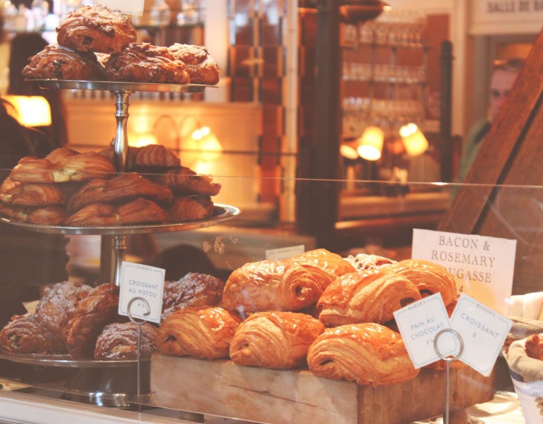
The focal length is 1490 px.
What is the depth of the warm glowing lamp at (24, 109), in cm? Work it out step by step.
Endpoints: (7, 110), (51, 111)
Real size ≈ 10.0 cm
Size in the image = √((51 - 7)² + (111 - 110)²) = 44 px
Distance from the camera = focal length · real size / size in the image = 1490 · 10.0 / 44 = 338.6 cm
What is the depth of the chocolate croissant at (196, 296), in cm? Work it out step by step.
Endpoints: (162, 300), (224, 284)
Real size ≈ 6.7 cm
Size in the image = √((224 - 162)² + (300 - 284)²) = 64 px
Distance from the camera = focal length · real size / size in the image = 1490 · 6.7 / 64 = 156.0 cm
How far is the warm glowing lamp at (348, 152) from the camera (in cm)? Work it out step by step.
Endpoints: (339, 149), (358, 155)
Real size ≈ 5.7 cm
Size in the image = √((358 - 339)² + (155 - 149)²) = 20 px
Distance from the camera = focal length · real size / size in the image = 1490 · 5.7 / 20 = 424.6 cm
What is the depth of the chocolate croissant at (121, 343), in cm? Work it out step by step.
Endpoints: (96, 341), (155, 341)
Real size ≈ 6.4 cm
Size in the image = 155 - 96 = 59 px
Distance from the camera = focal length · real size / size in the image = 1490 · 6.4 / 59 = 161.6 cm
